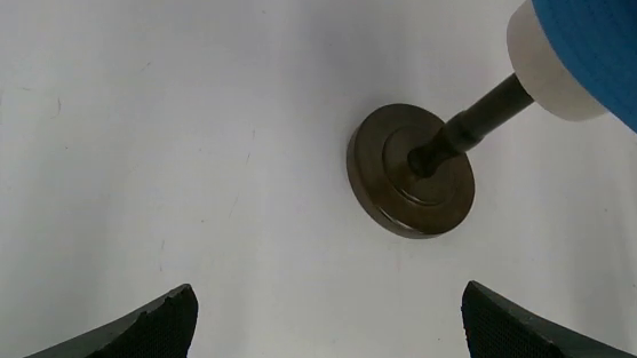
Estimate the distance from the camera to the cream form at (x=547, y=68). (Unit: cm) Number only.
26.2

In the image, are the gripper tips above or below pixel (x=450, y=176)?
below

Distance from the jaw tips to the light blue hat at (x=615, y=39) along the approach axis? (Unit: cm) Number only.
11.5

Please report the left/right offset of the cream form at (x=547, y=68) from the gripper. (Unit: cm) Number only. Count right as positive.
12.9

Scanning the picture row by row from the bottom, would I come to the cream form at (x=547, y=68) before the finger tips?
no

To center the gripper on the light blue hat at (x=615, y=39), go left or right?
right

